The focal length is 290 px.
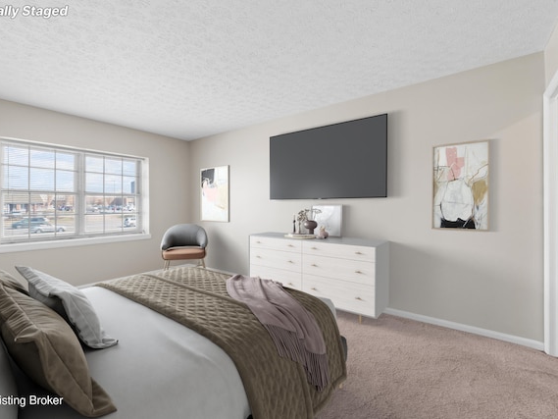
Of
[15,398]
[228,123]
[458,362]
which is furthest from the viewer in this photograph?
[228,123]

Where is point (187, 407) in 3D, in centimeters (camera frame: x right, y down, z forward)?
(-32, 69, 100)

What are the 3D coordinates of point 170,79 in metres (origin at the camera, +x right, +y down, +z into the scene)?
(-1.12, -1.33, 2.93)

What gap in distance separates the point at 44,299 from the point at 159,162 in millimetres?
4120

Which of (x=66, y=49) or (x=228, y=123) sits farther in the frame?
(x=228, y=123)

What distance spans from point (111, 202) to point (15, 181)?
125 centimetres

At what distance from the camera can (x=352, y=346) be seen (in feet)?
8.42

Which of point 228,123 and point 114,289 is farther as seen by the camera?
point 228,123

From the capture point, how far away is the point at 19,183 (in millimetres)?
3667

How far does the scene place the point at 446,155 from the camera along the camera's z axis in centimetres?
297

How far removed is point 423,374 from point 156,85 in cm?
357

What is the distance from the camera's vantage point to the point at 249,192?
4.69 meters

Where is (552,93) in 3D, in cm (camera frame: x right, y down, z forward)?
(210, -89, 232)

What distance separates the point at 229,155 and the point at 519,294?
13.4 ft

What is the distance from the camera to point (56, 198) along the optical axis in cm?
402

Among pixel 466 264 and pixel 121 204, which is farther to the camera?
pixel 121 204

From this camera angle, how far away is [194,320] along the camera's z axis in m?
1.47

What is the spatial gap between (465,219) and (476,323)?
1.00 m

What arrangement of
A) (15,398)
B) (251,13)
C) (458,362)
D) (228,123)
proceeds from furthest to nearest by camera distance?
(228,123) > (458,362) > (251,13) > (15,398)

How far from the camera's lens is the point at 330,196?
12.2 feet

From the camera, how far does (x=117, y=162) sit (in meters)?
4.69

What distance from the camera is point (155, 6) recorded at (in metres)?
1.88

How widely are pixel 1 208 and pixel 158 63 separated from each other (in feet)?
9.36
